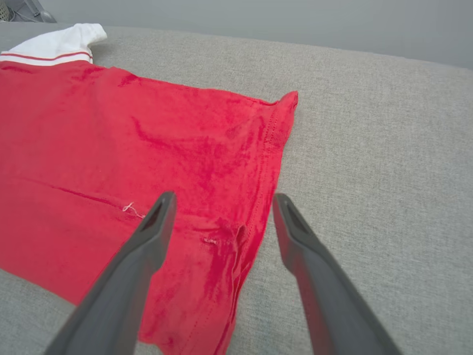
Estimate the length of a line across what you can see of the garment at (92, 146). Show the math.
Actual size ≈ 23.7 cm
Opposite edges: (45, 288), (119, 69)
Apparent size = sqrt((119 - 45)^2 + (288 - 69)^2) = 231 px
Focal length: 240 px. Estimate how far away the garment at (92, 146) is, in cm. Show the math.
Distance = focal length * actual size / apparent size = 240 * 23.7 / 231 = 24.6 cm
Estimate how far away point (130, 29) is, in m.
0.384
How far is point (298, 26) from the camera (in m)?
0.476
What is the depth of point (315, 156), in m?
0.224
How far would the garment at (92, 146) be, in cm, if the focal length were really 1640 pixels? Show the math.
Distance = focal length * actual size / apparent size = 1640 * 23.7 / 231 = 168.3 cm
